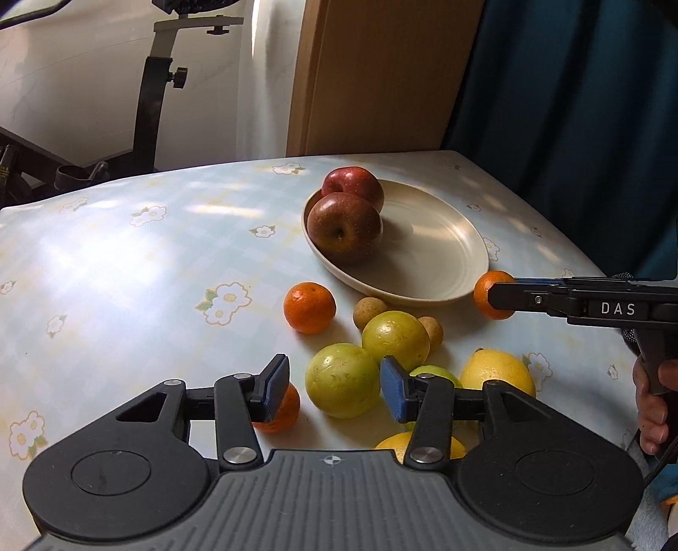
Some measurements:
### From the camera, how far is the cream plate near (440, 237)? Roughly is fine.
approximately 350 millimeters

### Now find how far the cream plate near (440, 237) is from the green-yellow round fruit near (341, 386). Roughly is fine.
approximately 239 millimeters

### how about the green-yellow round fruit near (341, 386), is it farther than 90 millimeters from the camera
yes

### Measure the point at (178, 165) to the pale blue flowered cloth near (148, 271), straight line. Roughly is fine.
approximately 875 millimeters

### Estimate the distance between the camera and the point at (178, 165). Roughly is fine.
approximately 943 millimeters

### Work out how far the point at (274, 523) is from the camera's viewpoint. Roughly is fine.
approximately 41 millimeters

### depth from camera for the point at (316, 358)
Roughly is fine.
approximately 190 millimeters

